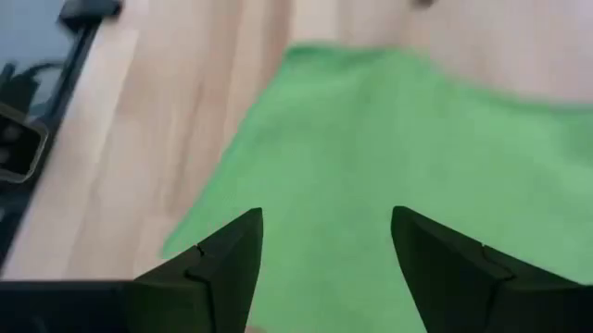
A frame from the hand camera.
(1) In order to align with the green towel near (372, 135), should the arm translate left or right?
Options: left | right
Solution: right
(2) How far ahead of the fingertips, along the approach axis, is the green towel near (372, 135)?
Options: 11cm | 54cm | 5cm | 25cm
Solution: 11cm
